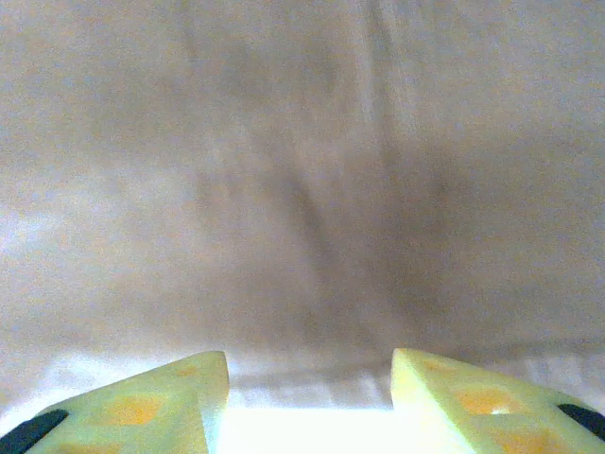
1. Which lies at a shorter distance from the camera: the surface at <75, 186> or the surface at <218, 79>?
the surface at <218, 79>
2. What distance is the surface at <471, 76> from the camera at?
9.9 cm
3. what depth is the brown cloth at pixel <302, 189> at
12.4 cm
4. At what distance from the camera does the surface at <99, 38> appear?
12.1 cm
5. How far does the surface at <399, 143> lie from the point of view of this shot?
11.1 cm
